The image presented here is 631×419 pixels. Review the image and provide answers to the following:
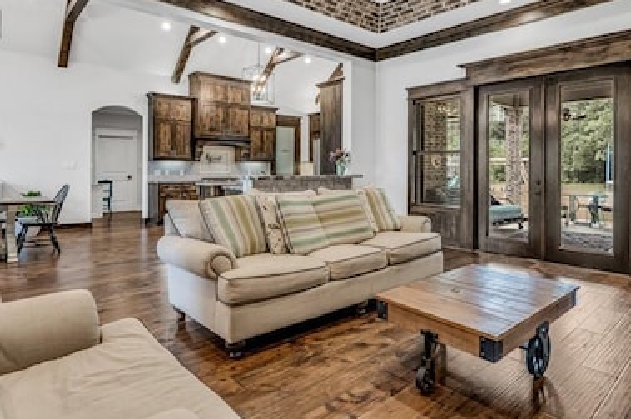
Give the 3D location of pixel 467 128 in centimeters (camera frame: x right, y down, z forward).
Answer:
(201, -108, 533)

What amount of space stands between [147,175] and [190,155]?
3.08 ft

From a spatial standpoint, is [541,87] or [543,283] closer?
[543,283]

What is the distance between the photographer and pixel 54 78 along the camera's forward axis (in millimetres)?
7806

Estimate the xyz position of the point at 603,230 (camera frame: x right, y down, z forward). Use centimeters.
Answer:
(310, 21, 435)

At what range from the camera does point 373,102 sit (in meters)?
6.49

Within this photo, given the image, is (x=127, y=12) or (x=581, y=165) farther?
(x=127, y=12)

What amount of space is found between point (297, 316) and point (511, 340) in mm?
1363

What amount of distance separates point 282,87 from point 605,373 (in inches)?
374

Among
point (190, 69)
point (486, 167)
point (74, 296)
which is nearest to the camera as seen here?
point (74, 296)

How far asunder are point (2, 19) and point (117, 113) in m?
2.93

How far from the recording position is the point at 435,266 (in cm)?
388

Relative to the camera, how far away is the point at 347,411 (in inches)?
81.7

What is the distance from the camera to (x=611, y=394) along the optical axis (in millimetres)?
2113

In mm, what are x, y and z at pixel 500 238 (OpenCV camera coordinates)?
(2344, 342, 5219)

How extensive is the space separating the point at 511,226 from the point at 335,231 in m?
2.81

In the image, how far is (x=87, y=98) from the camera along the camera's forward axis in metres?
8.15

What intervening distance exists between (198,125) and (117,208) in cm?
287

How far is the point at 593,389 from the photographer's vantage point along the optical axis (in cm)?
217

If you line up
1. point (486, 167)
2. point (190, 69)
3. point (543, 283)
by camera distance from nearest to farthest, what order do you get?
point (543, 283)
point (486, 167)
point (190, 69)

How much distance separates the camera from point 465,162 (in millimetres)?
5414

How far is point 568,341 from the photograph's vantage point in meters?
2.71

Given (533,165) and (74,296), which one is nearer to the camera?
(74,296)
